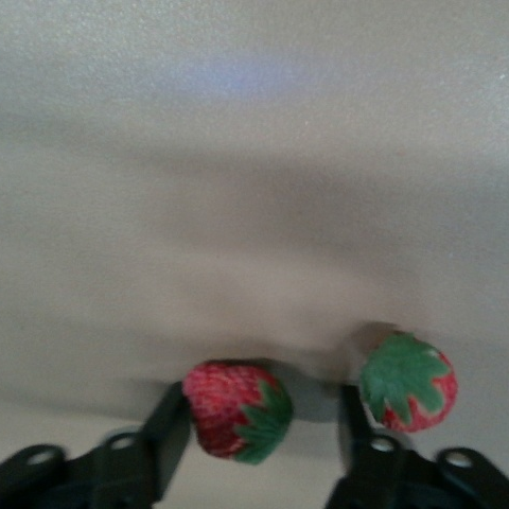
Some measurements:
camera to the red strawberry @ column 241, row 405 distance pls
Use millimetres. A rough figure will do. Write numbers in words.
one hundred thirty-two millimetres

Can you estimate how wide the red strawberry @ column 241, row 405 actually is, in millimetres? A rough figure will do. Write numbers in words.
thirty-three millimetres

